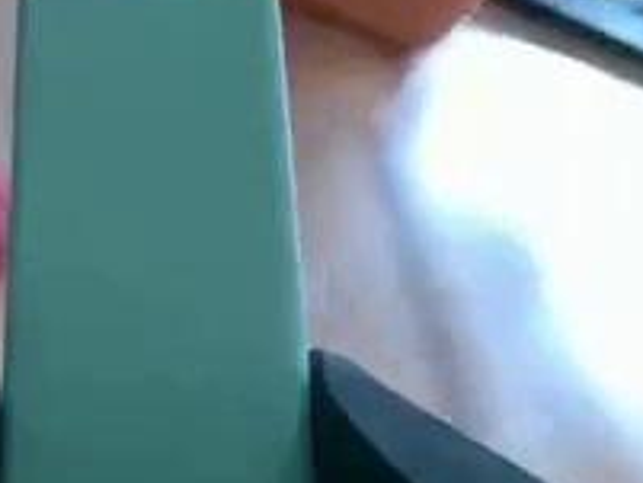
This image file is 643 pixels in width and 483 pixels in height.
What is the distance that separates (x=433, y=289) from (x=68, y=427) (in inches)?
13.43

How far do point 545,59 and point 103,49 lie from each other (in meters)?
0.613

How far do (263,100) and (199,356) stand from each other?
2.8 centimetres

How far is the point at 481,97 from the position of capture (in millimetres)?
596

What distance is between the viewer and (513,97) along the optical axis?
620mm

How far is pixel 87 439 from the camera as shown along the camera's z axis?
0.091m

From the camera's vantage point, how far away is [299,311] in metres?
0.100

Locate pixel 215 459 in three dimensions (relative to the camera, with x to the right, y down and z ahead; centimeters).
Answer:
(-1.0, 1.9, 9.3)

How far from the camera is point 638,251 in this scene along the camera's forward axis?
55.0 centimetres

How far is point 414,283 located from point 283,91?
0.318 m

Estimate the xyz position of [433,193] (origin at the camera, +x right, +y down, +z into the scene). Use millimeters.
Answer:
(46, -21, 486)

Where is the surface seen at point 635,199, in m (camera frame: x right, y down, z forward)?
(0.156, -0.022, 0.596)

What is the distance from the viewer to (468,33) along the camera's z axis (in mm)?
660

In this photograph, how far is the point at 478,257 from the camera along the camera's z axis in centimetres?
46.4

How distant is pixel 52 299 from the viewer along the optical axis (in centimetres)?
9.5

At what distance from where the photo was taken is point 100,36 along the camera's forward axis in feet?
0.351

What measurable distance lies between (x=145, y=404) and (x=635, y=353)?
40.7cm
